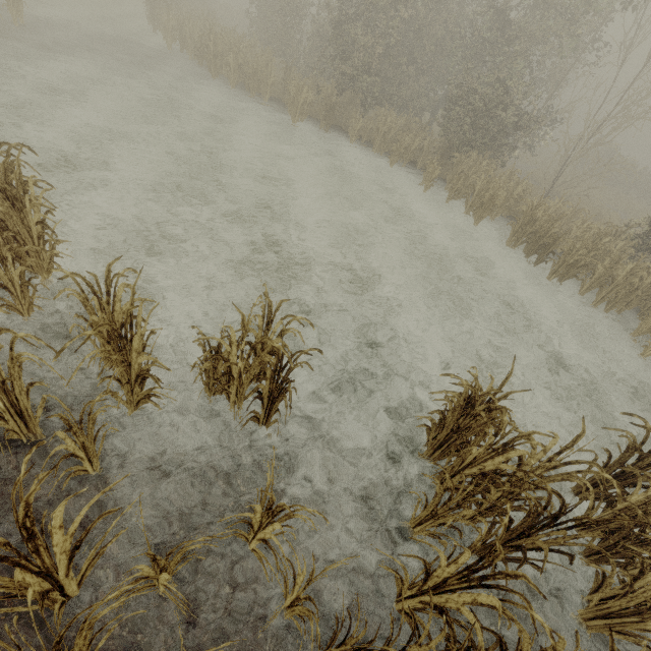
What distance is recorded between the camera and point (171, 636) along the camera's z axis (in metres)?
2.81

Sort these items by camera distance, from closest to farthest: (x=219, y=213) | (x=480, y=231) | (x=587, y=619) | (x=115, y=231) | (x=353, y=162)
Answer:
(x=587, y=619) → (x=115, y=231) → (x=219, y=213) → (x=480, y=231) → (x=353, y=162)

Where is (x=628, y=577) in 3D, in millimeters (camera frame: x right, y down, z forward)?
(3169, 2636, 3408)

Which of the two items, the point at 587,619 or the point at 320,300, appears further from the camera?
the point at 320,300

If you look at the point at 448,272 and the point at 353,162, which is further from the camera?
the point at 353,162

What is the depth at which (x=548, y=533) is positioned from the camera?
316 centimetres

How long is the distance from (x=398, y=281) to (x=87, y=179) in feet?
25.2

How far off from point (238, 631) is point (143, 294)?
4773 millimetres

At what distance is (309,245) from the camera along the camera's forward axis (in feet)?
27.2

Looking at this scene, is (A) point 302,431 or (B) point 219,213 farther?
(B) point 219,213

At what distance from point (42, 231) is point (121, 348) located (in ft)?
8.38

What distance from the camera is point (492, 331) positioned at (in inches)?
312

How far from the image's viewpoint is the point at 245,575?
3.25 meters

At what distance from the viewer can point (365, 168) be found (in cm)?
1417

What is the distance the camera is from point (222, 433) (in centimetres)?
421

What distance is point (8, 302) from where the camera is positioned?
4.20 m

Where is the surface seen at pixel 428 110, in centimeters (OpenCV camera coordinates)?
(637, -1327, 2008)

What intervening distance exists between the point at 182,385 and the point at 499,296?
8629mm

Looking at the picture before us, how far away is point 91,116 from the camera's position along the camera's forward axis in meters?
9.84

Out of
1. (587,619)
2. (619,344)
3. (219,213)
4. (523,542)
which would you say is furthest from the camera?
(619,344)

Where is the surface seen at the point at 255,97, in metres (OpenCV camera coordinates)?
(-3.66, -11.99, 17.09)

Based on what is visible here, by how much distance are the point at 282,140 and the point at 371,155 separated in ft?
15.4
